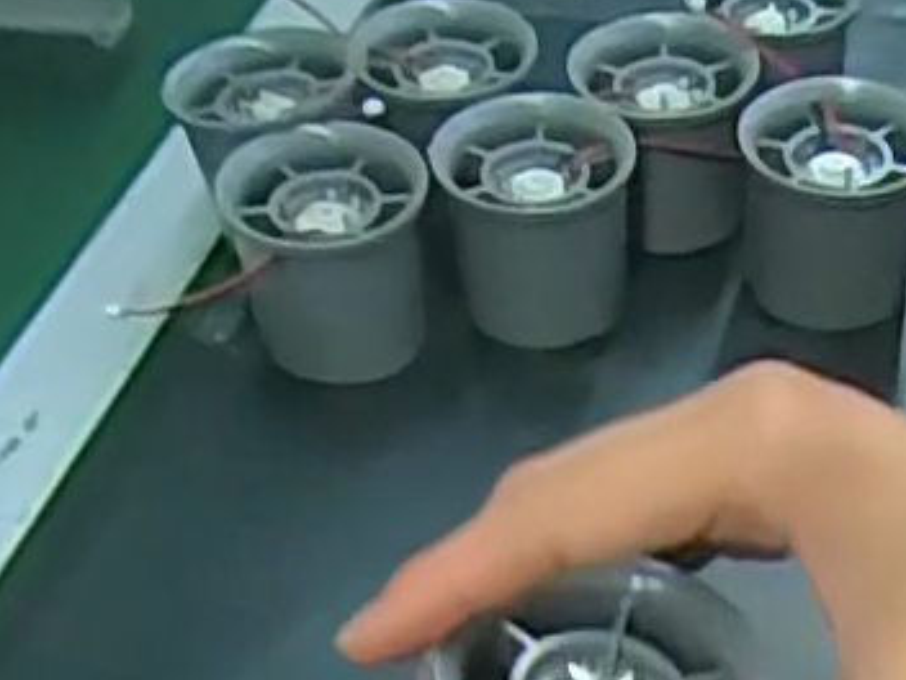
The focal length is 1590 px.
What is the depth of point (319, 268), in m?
0.416
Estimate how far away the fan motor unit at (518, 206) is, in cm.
45.3
